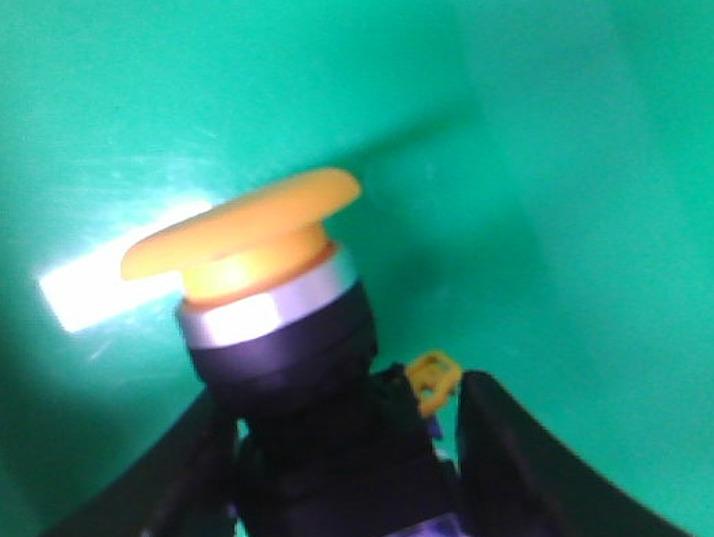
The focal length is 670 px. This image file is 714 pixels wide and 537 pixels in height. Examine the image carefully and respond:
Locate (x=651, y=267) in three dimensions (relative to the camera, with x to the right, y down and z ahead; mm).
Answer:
(68, 0, 158)

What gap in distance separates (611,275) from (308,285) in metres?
0.093

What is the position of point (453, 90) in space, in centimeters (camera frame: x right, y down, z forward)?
(2.2, -4.0, 14.9)

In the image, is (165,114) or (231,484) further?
(165,114)

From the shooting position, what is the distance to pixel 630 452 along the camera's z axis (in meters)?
0.162

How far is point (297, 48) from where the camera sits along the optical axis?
14.5cm

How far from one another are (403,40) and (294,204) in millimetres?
71

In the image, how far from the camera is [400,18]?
14.6 cm

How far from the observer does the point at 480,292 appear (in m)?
0.155

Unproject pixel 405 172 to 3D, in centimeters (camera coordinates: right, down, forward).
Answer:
(1.1, -2.2, 15.0)

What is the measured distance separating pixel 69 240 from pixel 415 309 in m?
0.078

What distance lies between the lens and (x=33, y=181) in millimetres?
143

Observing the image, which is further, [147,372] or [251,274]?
[147,372]

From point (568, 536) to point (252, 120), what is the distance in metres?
0.107

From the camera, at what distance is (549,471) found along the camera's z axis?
0.078 m

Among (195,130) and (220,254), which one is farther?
(195,130)

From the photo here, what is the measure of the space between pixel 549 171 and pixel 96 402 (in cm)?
11.4

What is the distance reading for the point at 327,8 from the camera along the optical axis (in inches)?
5.68

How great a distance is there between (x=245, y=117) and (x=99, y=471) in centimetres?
8.5

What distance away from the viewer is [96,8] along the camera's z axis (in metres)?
0.140

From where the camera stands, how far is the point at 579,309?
157 mm
